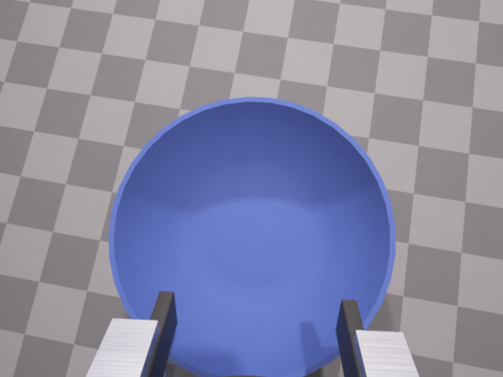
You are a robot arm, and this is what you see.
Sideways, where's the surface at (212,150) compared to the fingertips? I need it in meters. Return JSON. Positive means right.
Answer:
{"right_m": -0.032}
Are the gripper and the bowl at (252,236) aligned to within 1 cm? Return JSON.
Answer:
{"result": false}
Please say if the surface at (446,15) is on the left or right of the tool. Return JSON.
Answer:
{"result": "right"}
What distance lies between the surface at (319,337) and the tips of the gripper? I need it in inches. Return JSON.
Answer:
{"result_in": 2.6}
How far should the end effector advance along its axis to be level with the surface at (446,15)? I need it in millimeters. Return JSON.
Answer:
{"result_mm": 192}
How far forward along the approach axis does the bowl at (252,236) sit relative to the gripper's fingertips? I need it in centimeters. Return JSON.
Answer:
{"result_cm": 8.5}
